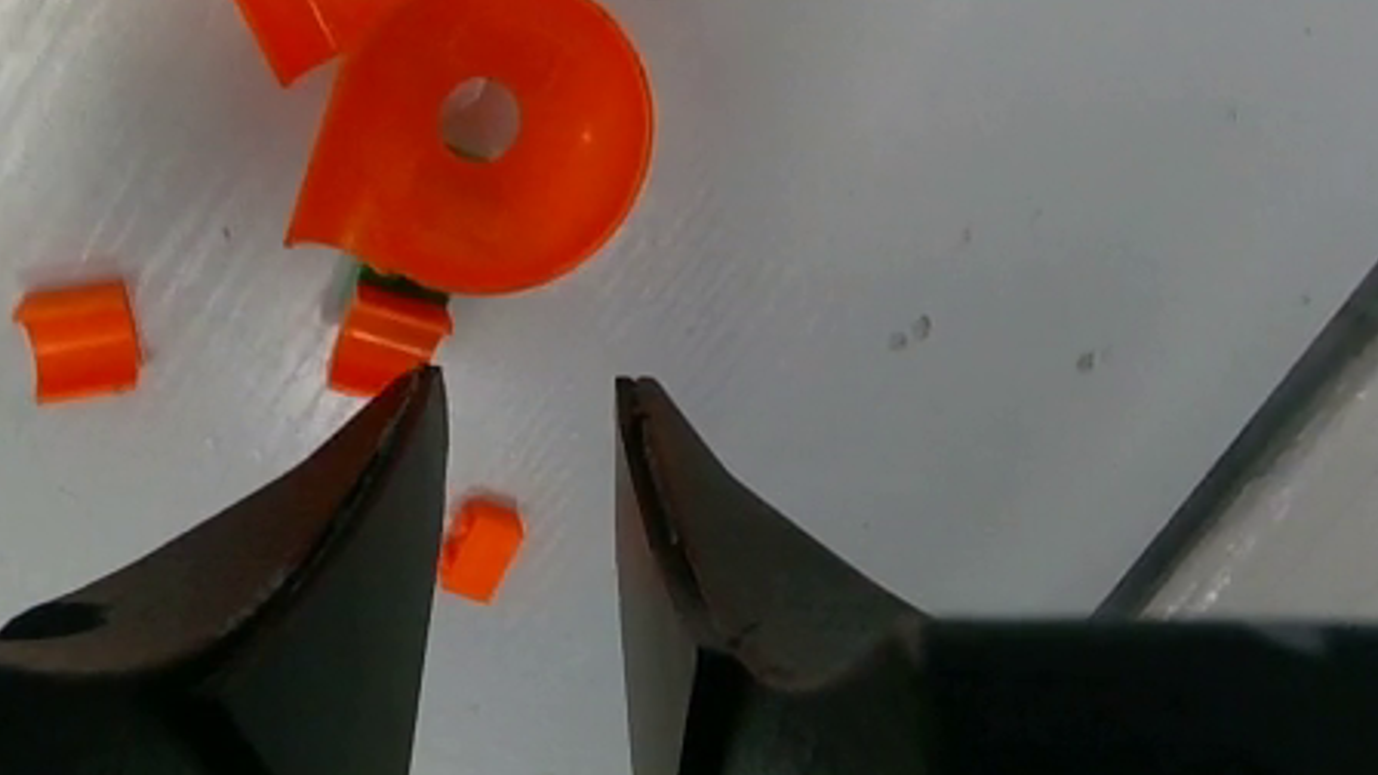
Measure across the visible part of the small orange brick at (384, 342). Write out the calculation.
Real span: about 1.6 cm
Edges: (338, 326), (431, 359)
Span in the image = sqrt((431 - 338)^2 + (359 - 326)^2) = 99 px
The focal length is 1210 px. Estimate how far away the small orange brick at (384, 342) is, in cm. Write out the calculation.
Depth = focal length * real span / span in the image = 1210 * 1.6 / 99 = 19.6 cm
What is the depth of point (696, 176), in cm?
21.1
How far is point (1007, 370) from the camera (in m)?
0.239
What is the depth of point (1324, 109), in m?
0.234
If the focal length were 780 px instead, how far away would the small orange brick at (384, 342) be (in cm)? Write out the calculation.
Depth = focal length * real span / span in the image = 780 * 1.6 / 99 = 12.6 cm
